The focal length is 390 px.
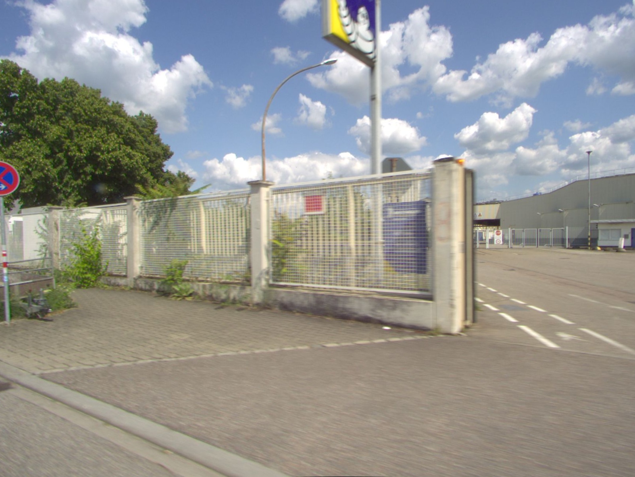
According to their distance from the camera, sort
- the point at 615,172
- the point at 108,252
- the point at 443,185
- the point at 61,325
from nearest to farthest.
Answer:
the point at 443,185
the point at 61,325
the point at 108,252
the point at 615,172

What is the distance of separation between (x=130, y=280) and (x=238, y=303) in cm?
413

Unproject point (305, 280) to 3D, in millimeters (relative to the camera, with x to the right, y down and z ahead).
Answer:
(-224, 807, 7740)

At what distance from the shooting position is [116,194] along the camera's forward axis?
3196 cm

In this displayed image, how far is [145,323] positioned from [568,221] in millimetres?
73763

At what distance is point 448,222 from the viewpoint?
565cm

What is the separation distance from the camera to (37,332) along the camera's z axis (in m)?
6.67

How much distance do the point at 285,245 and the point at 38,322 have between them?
15.2ft

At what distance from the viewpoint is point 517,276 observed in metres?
15.4

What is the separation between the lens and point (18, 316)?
25.6 feet

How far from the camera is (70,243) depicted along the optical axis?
13181 mm

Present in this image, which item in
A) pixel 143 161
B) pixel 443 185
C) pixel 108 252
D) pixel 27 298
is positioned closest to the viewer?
pixel 443 185

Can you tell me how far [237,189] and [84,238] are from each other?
5458mm

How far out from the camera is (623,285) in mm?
11986

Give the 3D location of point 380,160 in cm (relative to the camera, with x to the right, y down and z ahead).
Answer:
(128, -150, 781)

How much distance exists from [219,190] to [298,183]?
2106 mm

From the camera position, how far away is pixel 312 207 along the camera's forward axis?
7681 millimetres

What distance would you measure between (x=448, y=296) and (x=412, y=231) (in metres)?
1.29

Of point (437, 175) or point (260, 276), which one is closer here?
point (437, 175)

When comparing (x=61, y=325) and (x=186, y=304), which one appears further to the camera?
(x=186, y=304)

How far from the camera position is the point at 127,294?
9854mm

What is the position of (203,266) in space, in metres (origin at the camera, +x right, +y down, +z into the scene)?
(-2.73, 0.66, 9.59)

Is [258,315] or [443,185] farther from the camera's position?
[258,315]
